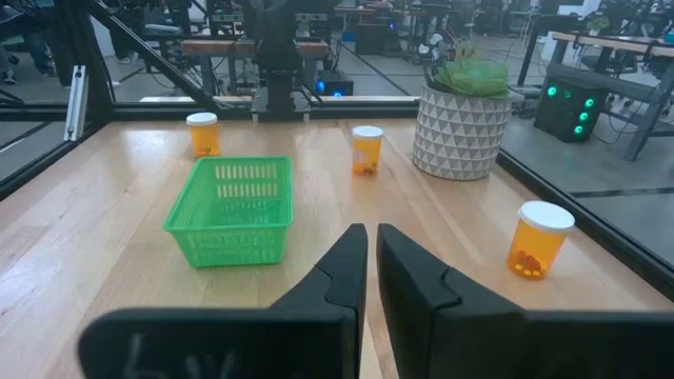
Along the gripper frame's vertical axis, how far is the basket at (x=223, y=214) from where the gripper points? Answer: down: 12.0cm
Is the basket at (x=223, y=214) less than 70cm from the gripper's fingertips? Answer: yep
